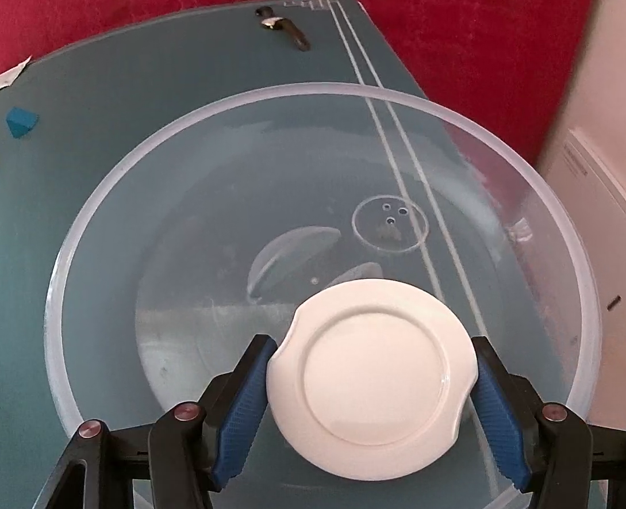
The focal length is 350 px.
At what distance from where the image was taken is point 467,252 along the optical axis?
0.508 feet

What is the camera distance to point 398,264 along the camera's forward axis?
0.514 feet

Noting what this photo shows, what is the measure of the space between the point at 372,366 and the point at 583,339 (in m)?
0.085

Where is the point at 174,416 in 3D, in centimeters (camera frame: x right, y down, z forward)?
(-3.5, 3.9, 7.5)

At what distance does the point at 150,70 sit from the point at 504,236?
14.69 inches

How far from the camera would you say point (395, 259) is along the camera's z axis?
0.158m

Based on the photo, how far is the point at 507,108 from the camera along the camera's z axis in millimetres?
637

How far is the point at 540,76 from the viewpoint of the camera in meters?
0.570

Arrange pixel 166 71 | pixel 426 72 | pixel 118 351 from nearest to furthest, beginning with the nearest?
pixel 118 351 → pixel 166 71 → pixel 426 72

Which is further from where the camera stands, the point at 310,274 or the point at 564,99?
the point at 564,99

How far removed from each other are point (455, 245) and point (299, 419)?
10.8cm

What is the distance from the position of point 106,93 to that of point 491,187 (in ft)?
1.201

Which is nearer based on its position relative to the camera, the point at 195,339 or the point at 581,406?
the point at 581,406

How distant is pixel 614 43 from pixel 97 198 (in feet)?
2.753

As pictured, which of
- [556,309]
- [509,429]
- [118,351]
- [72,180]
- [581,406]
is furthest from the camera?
[72,180]

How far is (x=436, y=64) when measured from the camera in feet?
1.877

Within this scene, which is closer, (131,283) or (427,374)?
(427,374)

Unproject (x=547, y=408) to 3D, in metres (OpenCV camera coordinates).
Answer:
(0.055, 0.039, 0.066)

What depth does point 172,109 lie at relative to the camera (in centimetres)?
25.6

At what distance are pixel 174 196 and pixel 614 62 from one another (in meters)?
0.788

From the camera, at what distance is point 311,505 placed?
10.0cm

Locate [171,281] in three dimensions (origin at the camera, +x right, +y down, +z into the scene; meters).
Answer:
(-0.069, 0.013, 0.163)

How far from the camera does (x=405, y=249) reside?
0.160 metres
